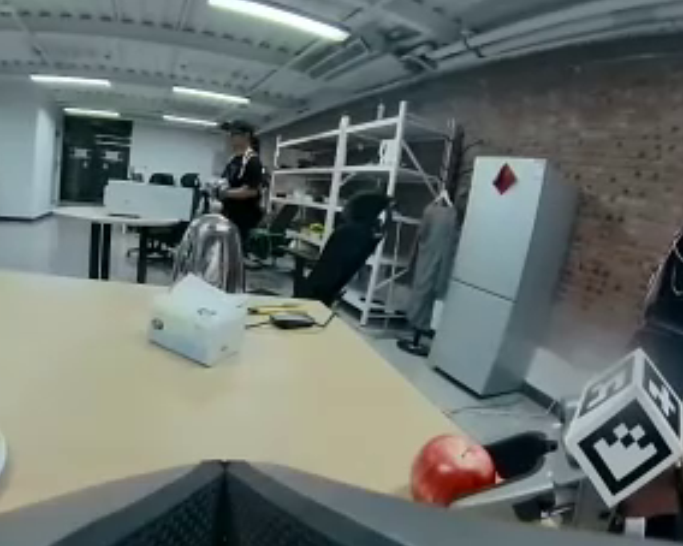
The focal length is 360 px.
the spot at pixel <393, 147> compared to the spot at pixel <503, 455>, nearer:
the spot at pixel <503, 455>
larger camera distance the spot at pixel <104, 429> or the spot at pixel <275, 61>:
the spot at pixel <275, 61>
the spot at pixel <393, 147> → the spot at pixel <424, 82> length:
106 cm
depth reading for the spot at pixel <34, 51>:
328 cm
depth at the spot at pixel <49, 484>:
21 cm
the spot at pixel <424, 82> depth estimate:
372 cm
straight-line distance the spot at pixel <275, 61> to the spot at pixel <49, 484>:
484 cm
